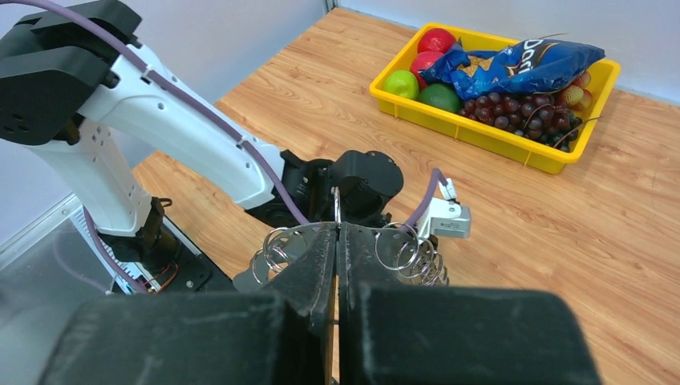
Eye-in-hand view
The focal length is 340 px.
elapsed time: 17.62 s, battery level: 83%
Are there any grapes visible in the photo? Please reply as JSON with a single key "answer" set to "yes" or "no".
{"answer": "yes"}
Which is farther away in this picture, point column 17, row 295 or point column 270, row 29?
point column 270, row 29
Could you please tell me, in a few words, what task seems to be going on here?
Robotic picking or sorting of items
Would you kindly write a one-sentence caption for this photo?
A robot arm and a gripper are positioned over a wooden surface with a container of groceries nearby.
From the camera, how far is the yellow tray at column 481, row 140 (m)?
0.594
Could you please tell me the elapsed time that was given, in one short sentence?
The elapsed time given is 17.62 s.
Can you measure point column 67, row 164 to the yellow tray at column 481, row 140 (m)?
0.581
